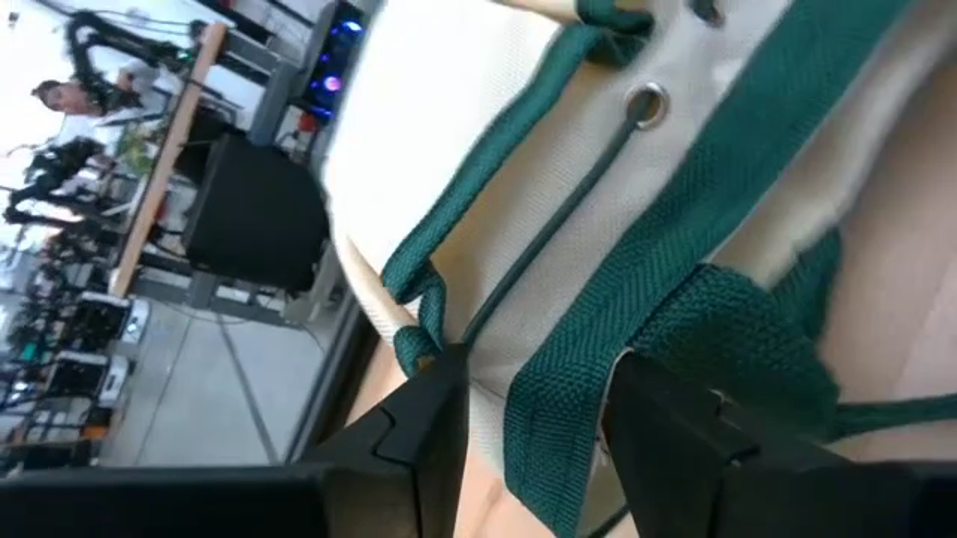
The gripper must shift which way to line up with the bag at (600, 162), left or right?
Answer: Right
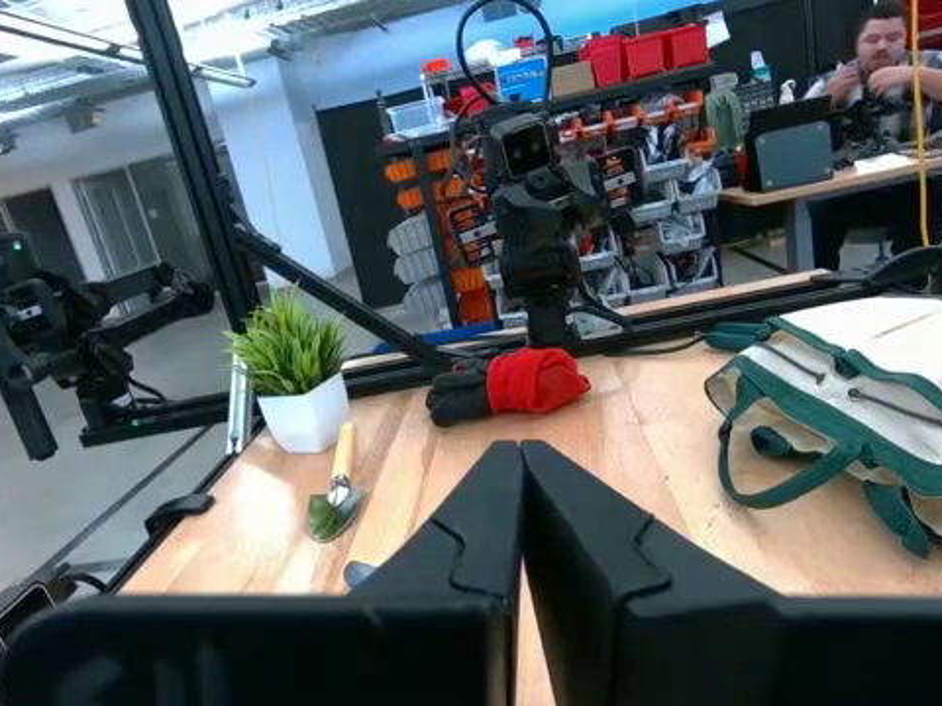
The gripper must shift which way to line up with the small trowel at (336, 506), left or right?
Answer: Left
